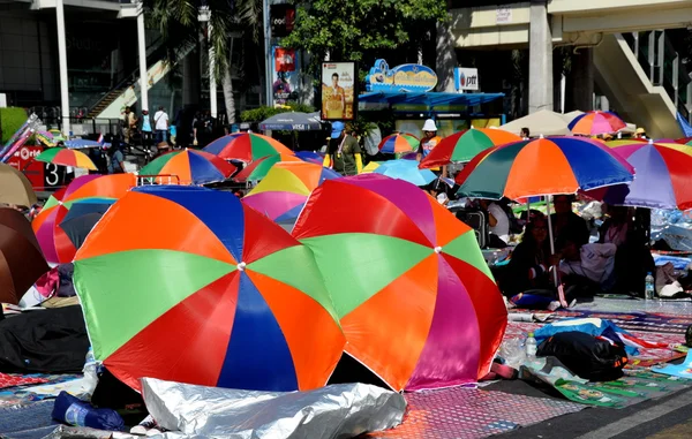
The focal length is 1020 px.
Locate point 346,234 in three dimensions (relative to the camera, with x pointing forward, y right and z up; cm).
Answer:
(856, 0, -13)

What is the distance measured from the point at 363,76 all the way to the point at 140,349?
27.7m

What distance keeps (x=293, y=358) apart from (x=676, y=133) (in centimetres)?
3383

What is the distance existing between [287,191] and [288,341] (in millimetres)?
6363

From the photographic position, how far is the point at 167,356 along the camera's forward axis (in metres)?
7.05

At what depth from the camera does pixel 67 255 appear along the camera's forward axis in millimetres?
12805

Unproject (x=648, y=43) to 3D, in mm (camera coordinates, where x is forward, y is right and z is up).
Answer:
(39500, 11698, 6818)

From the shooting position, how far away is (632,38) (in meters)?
39.2

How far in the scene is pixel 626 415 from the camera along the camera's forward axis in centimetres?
752

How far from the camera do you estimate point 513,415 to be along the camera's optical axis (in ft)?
24.7

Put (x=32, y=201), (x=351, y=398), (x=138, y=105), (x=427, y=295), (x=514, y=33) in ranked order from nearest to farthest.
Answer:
(x=351, y=398)
(x=427, y=295)
(x=32, y=201)
(x=514, y=33)
(x=138, y=105)

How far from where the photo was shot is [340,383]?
801 centimetres

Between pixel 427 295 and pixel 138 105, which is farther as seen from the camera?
pixel 138 105

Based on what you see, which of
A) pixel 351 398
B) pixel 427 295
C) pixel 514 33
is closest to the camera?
pixel 351 398

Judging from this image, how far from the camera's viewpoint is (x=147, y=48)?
145 feet

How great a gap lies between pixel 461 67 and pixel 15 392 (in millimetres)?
30836

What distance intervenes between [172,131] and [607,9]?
1563 centimetres

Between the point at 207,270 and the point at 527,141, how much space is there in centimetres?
560

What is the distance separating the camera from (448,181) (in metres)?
19.7

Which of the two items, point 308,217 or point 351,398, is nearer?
point 351,398

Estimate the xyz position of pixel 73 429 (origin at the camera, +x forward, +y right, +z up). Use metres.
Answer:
(6.93, -1.85, -1.42)

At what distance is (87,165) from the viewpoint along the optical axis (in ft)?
73.4
